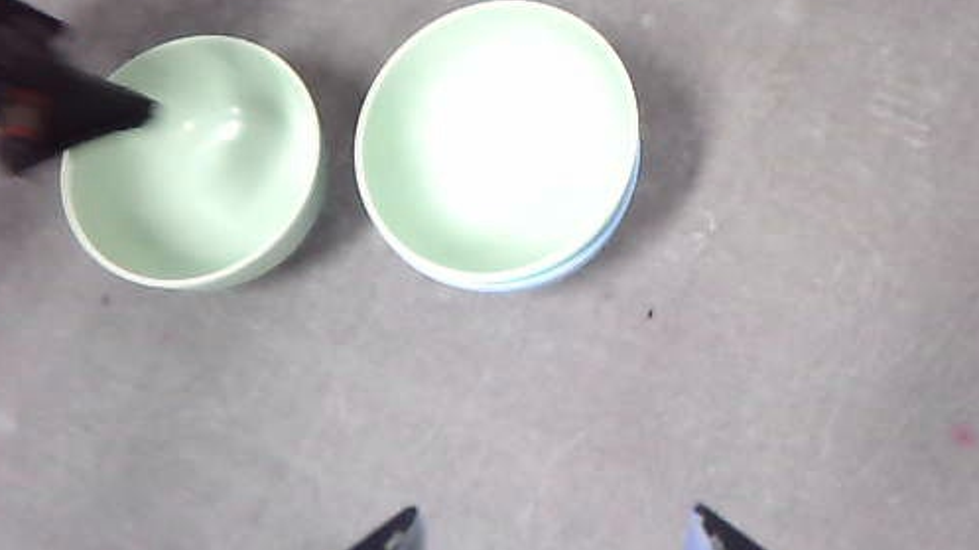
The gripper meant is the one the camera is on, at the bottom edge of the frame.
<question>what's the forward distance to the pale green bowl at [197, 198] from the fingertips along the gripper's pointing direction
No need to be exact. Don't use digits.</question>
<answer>three hundred seventy-eight millimetres</answer>
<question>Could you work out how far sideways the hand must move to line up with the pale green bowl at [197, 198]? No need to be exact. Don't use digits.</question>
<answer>left one hundred ninety-eight millimetres</answer>
